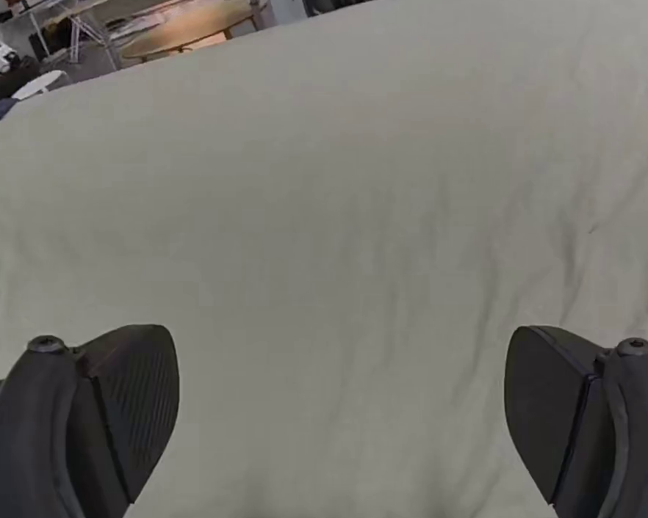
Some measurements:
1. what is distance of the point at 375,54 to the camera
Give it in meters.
Around 0.645 m.
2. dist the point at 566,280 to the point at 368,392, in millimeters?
Around 170 mm.
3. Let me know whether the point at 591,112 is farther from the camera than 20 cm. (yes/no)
Yes.
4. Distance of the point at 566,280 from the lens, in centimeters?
Around 29.2 cm.
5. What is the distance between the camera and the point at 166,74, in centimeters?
Around 84.0 cm.
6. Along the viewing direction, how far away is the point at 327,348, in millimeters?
Around 315 mm.
